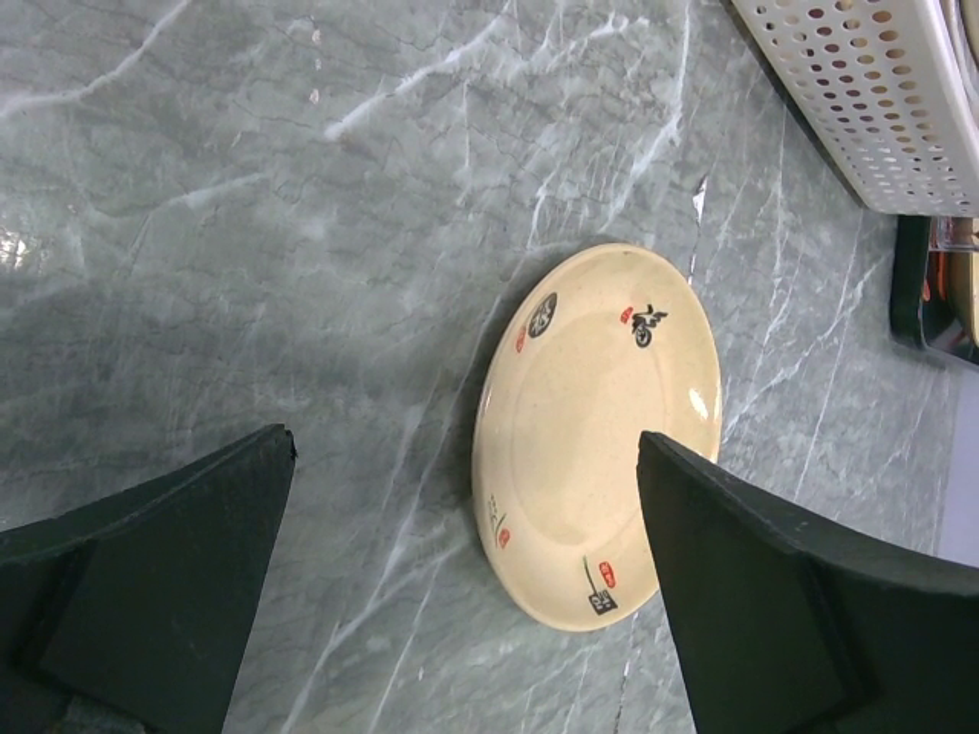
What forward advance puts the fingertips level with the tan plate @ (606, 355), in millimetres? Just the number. 83
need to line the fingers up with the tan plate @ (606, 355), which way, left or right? right
